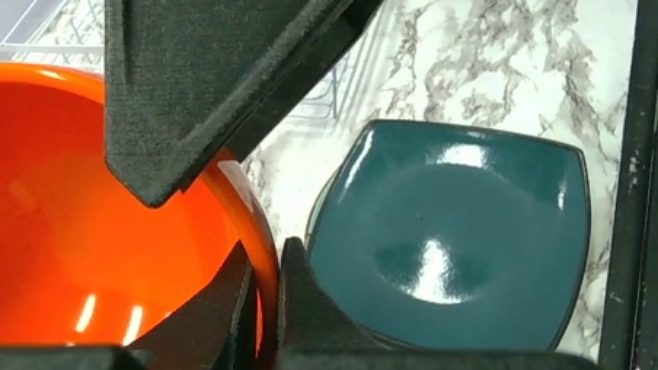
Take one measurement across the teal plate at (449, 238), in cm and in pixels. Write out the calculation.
Real span ≈ 18.9 cm
Opposite edges: (315, 218), (586, 257)
Span in the image = √((586 - 315)² + (257 - 218)²) = 274 px
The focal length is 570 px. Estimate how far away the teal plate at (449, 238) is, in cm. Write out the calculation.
Distance = focal length × real span / span in the image = 570 × 18.9 / 274 = 39.3 cm
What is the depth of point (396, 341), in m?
0.369
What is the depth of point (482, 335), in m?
0.357
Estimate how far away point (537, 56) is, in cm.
52.9
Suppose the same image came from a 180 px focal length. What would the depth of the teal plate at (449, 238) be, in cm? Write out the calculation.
Distance = focal length × real span / span in the image = 180 × 18.9 / 274 = 12.4 cm
